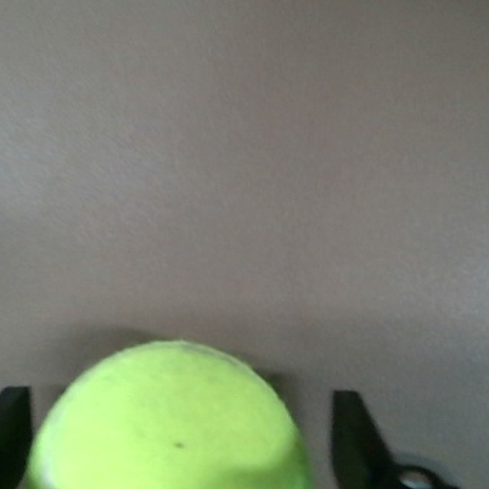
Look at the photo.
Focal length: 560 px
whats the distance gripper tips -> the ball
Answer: The gap is 43 mm.
